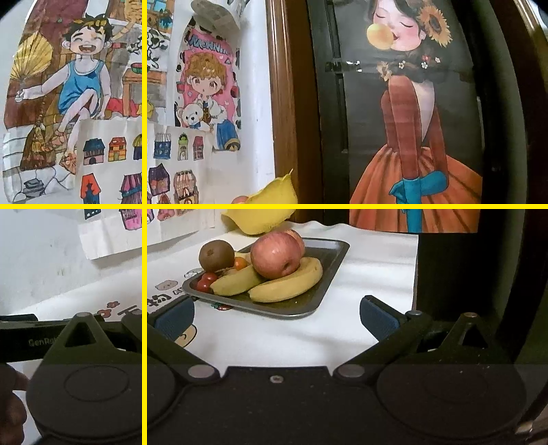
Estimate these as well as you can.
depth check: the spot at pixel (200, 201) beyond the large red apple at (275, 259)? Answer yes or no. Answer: yes
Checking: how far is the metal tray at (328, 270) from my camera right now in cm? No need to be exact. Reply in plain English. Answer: Close to 41 cm.
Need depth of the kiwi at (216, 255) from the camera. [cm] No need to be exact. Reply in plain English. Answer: The depth is 37 cm.
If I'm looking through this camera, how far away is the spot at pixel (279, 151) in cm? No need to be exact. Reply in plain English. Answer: About 78 cm from the camera.
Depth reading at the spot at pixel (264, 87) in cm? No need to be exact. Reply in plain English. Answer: About 75 cm.
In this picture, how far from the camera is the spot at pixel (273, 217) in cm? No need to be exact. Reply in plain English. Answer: About 61 cm.
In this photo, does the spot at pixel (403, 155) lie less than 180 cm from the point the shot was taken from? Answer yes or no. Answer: yes
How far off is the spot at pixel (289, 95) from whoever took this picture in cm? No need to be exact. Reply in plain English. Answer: Maybe 72 cm.
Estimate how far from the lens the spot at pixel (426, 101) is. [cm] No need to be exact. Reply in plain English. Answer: Somewhere near 77 cm.
